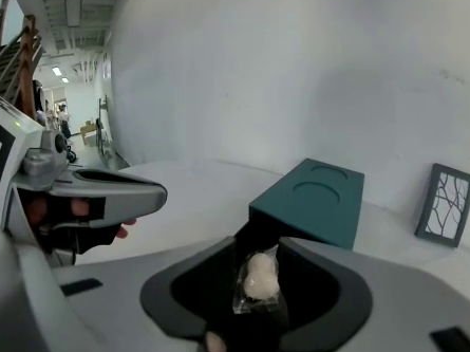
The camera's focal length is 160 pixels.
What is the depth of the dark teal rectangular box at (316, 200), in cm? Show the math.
Actual size ≈ 14.9 cm
Endpoints: (269, 187), (359, 212)
Size in the image = √((359 − 269)² + (212 − 187)²) = 93 px
Distance from the camera = focal length × actual size / size in the image = 160 × 14.9 / 93 = 25.6 cm
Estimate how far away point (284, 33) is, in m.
0.338
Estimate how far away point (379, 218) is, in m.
0.287
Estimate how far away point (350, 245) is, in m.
0.158
